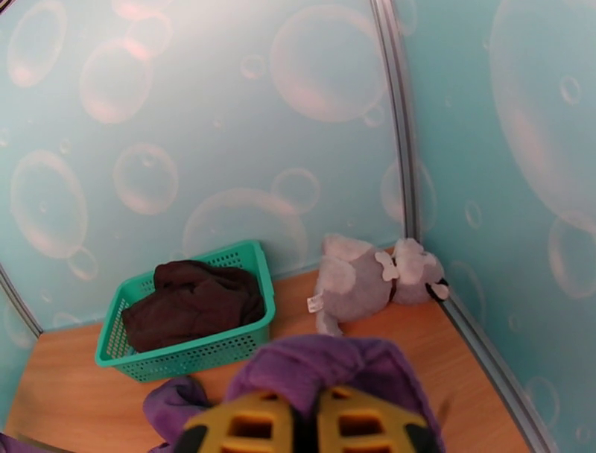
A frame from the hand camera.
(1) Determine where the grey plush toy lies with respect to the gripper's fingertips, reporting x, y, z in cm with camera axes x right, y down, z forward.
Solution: 8.5, 1.9, 40.1
